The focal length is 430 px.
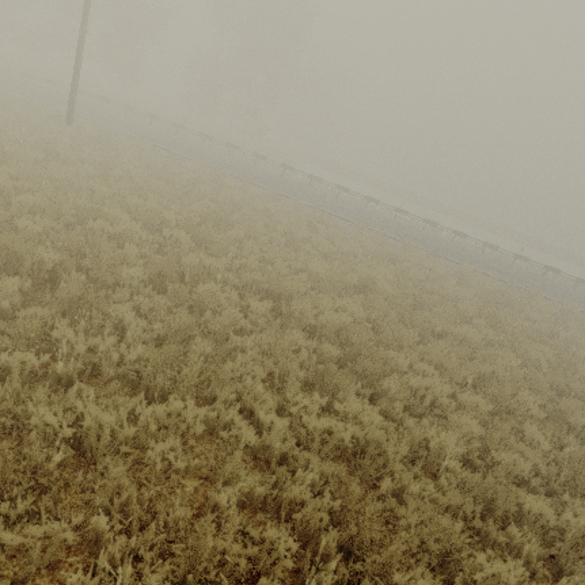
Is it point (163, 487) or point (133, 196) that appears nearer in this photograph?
point (163, 487)

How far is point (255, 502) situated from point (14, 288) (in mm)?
4273

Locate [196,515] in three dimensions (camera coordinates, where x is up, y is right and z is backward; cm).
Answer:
(-212, -93, -409)

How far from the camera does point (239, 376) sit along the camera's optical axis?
5.69 metres

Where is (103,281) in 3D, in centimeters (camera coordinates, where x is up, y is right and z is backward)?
(19, -317, -705)

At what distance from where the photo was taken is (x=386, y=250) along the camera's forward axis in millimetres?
16479

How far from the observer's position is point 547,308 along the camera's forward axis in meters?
18.1

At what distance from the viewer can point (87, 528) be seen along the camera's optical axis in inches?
129

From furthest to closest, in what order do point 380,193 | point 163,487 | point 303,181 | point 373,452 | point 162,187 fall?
point 380,193, point 303,181, point 162,187, point 373,452, point 163,487

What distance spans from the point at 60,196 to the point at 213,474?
7340mm

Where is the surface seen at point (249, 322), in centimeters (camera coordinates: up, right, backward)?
(-52, -78, -759)

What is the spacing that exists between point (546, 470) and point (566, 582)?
198cm

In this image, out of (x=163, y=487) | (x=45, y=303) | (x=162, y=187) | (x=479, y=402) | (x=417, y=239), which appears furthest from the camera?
(x=417, y=239)

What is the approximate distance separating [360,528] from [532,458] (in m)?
3.67

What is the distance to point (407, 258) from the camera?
17066 mm

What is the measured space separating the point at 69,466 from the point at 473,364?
26.4 ft

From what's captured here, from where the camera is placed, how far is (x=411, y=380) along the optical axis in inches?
282

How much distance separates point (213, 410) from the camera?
207 inches

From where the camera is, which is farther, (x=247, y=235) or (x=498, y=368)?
(x=247, y=235)

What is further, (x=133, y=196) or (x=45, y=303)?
(x=133, y=196)
